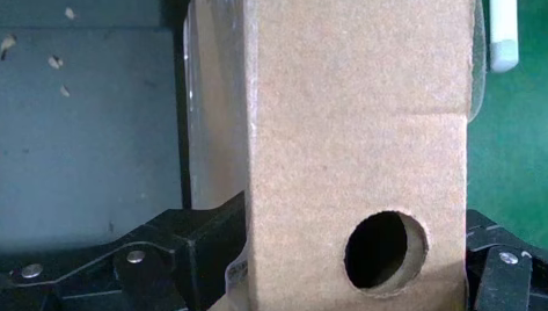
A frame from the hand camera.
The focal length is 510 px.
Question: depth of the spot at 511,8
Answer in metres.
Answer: 1.100m

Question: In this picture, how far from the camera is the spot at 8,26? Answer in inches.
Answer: 14.4in

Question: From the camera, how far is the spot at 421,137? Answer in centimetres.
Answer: 11.0cm

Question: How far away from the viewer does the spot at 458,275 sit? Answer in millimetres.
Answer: 113mm

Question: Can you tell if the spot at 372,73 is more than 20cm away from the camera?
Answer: no

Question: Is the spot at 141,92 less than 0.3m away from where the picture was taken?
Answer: no

